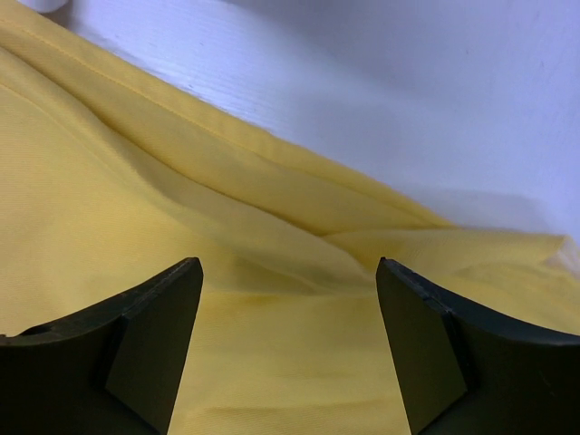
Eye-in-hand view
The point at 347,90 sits 22.9 cm from the camera.
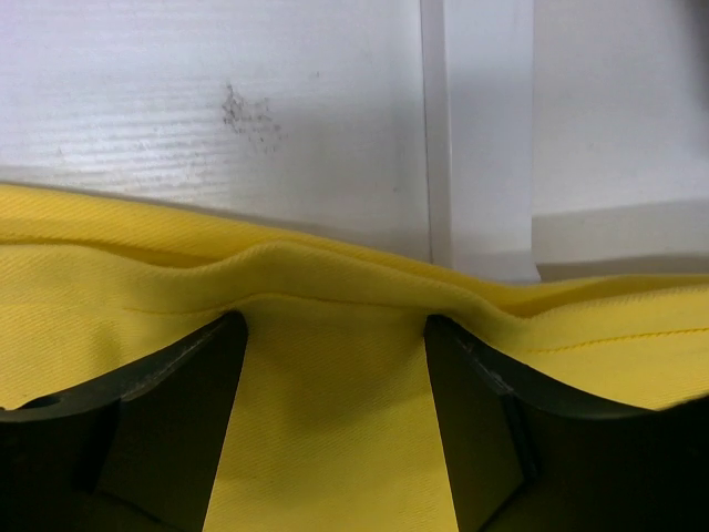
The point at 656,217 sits 17.2 cm from the camera.
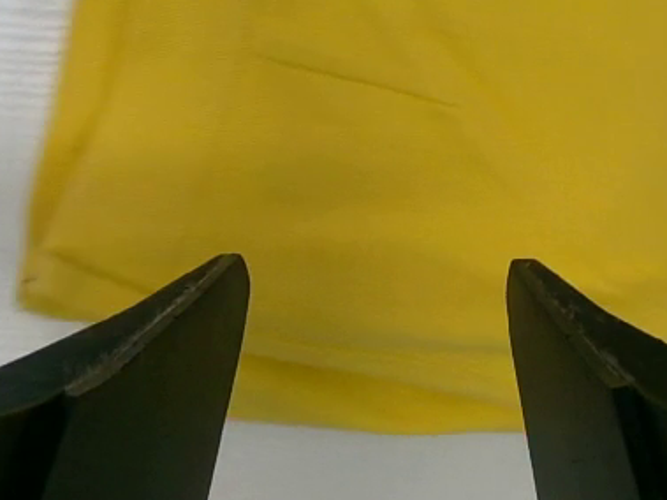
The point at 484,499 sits 34.5 cm from the camera.
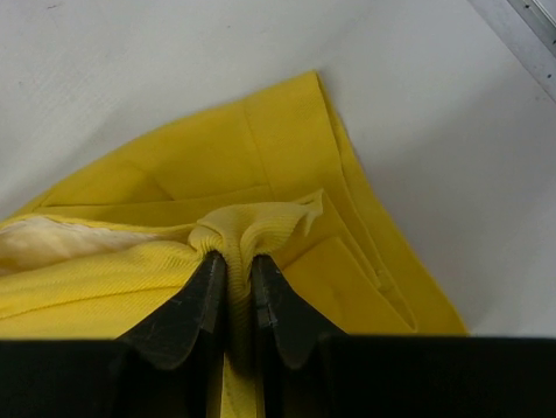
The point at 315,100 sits 25.2 cm from the camera.
